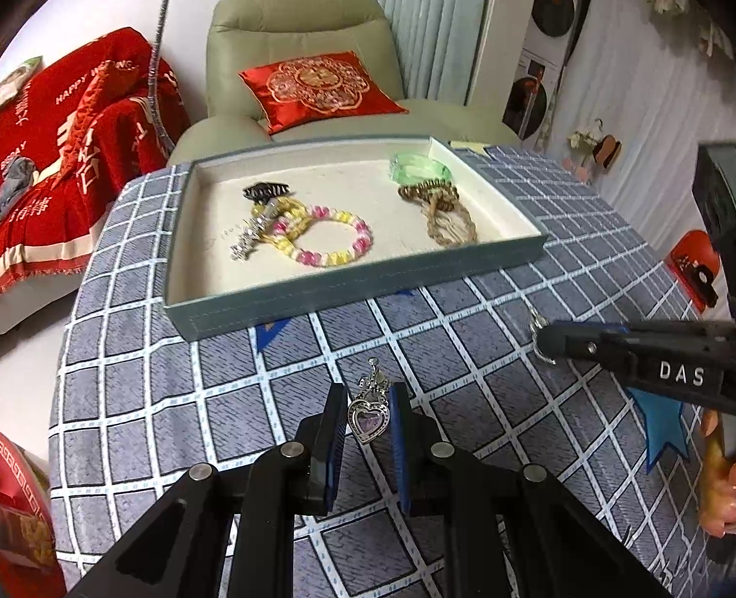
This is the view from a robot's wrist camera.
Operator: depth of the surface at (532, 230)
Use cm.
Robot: 23.7 cm
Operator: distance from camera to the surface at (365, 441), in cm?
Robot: 12.6 cm
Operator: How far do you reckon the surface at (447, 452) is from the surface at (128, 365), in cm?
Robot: 19.1 cm
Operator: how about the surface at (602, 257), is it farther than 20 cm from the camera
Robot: yep
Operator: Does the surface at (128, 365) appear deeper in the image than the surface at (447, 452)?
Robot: yep
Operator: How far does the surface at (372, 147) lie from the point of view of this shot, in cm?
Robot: 32.4 cm
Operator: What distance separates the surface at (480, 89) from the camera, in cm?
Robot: 98.4 cm
